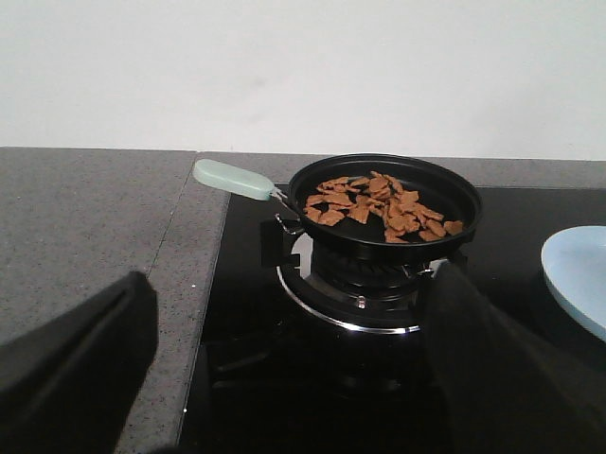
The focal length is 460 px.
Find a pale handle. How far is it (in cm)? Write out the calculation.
Position in the image: (220, 175)
Edge pixels: (194, 168), (274, 191)
Size in pixels = sqrt((274 - 194)^2 + (191 - 168)^2) = 83 px
Actual size ≈ 6.6 cm
Depth = focal length * actual size / size in pixels = 460 * 6.6 / 83 = 36.6 cm
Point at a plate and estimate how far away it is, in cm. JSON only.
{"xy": [573, 254], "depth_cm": 46.5}
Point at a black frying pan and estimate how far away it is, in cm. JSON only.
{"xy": [445, 191], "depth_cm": 44.5}
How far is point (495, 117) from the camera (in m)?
0.669
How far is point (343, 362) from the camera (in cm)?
35.3
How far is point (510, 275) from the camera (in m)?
0.450
